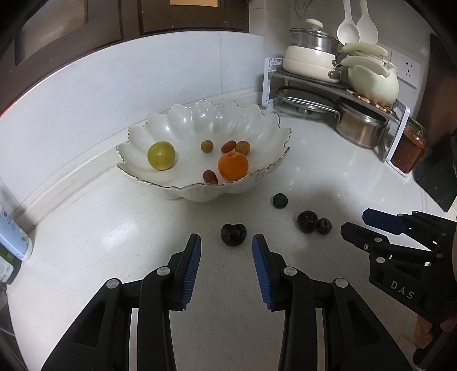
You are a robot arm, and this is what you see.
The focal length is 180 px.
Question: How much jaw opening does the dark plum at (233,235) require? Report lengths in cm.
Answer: 3.0 cm.

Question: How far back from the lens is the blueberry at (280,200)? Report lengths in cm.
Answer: 23.6 cm.

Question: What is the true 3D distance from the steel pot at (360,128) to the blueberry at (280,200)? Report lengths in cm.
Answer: 33.8 cm.

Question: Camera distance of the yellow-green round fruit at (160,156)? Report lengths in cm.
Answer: 26.4 cm.

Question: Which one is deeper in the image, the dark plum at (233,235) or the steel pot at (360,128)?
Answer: The steel pot.

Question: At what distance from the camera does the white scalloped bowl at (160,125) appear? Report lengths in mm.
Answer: 333 mm.

